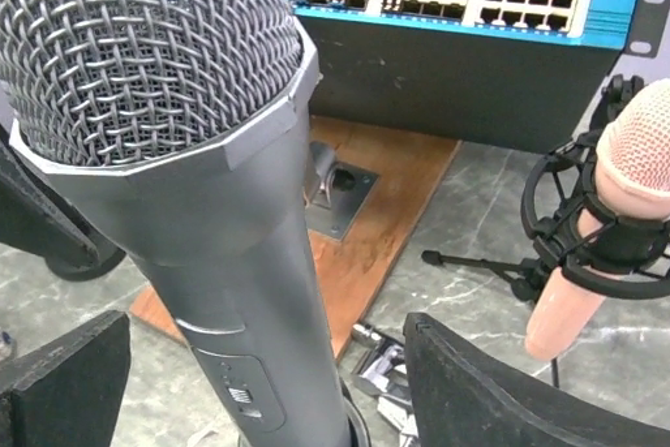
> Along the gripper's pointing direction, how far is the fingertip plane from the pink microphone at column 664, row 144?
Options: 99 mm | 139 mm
99 mm
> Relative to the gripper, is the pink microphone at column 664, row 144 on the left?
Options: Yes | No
No
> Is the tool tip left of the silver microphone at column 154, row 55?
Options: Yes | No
No
